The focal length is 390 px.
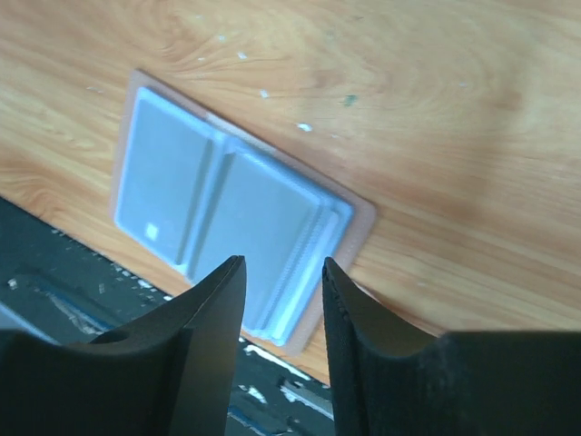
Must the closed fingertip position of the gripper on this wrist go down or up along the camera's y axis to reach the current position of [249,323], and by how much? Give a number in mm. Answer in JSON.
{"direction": "down", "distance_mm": 41}

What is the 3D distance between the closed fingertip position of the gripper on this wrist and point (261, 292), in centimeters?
6.6

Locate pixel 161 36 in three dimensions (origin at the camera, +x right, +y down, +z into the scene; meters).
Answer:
(-0.069, -0.097, 0.208)

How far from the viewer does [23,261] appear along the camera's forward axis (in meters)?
0.346

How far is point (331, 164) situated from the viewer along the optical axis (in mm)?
183

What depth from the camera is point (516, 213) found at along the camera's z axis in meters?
0.153

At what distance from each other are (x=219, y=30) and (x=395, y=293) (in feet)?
0.506

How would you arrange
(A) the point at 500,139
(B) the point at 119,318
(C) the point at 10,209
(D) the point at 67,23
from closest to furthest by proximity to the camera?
1. (A) the point at 500,139
2. (D) the point at 67,23
3. (B) the point at 119,318
4. (C) the point at 10,209

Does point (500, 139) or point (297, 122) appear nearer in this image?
point (500, 139)

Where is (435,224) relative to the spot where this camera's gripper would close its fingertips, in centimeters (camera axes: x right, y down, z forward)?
(6.7, -1.6, 2.0)

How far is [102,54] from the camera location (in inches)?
9.10

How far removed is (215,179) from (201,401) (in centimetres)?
13.5

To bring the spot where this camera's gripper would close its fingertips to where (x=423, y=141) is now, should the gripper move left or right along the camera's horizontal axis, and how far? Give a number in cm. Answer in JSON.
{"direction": "right", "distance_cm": 5.9}

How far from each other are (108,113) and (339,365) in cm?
22.1

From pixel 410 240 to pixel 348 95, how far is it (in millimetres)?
70

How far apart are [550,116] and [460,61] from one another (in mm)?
38

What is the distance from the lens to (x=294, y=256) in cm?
19.5

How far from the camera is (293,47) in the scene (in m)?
0.175

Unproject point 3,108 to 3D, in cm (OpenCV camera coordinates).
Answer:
(-21.7, -8.3, 29.5)

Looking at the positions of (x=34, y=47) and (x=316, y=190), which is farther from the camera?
(x=34, y=47)

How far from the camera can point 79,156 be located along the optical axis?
270 millimetres

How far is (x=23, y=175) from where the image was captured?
0.310m

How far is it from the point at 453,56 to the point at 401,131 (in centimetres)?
3.4

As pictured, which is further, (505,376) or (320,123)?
(320,123)

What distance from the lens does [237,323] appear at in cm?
13.3

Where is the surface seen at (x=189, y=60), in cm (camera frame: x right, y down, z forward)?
(-5.3, -8.2, 20.4)

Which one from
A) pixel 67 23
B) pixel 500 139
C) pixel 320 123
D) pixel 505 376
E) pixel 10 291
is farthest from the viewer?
pixel 10 291
